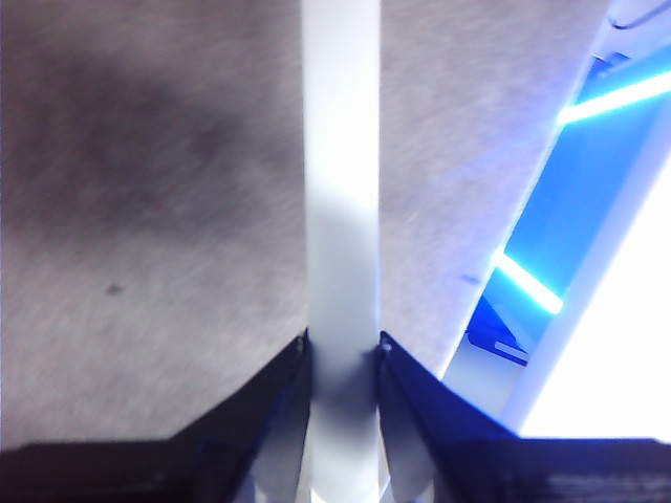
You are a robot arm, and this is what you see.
- Which one's nearer, point (x=22, y=139) or point (x=559, y=384)? Return JSON.
- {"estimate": "point (x=22, y=139)"}
- What's the z-distance of point (x=73, y=300) from the camera in centimeters? Return JSON.
- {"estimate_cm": 21.2}
- From the camera, how far is point (x=440, y=160) in centimeters? Return JSON.
- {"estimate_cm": 20.6}
